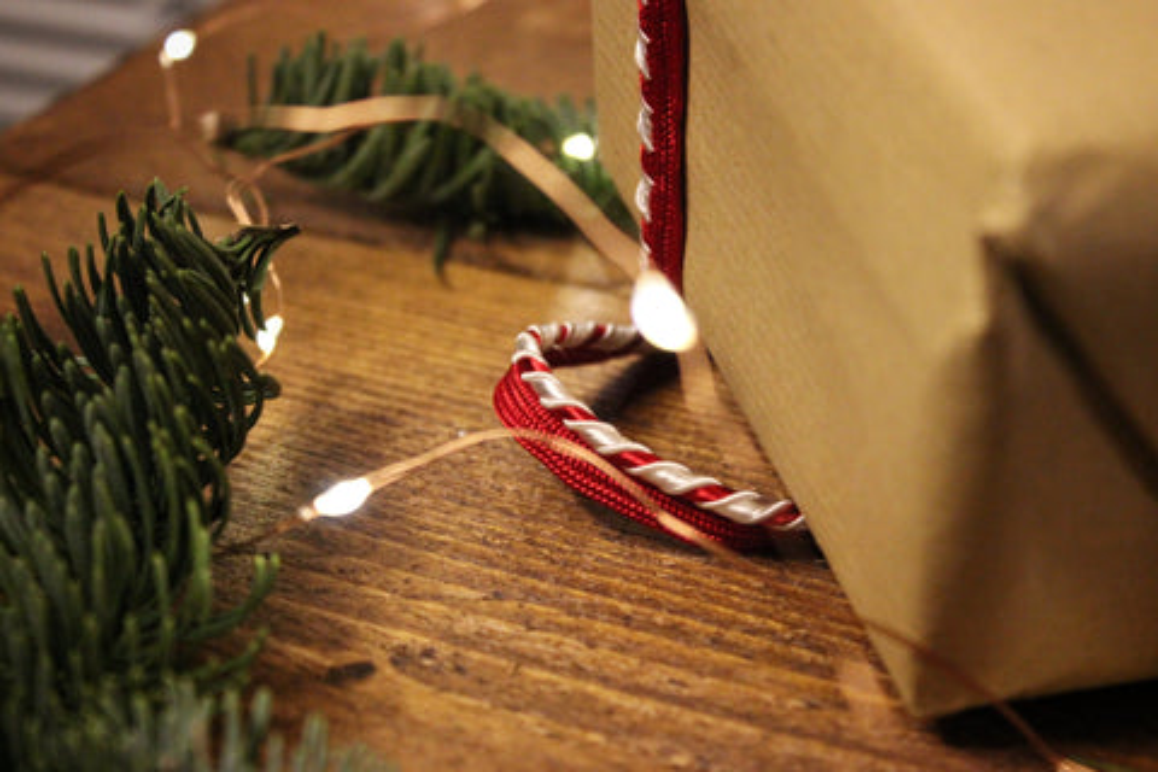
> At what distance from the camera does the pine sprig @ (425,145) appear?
The pine sprig @ (425,145) sits about 36.1 centimetres away.
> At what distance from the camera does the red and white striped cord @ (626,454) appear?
The red and white striped cord @ (626,454) sits about 29.1 centimetres away.
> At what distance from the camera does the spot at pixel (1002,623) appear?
The spot at pixel (1002,623) sits about 24.9 centimetres away.
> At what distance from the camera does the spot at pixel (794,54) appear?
The spot at pixel (794,54) sits about 25.6 centimetres away.
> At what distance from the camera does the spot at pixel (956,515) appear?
The spot at pixel (956,515) sits about 23.8 centimetres away.
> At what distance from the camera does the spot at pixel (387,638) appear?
The spot at pixel (387,638) sits about 27.4 centimetres away.
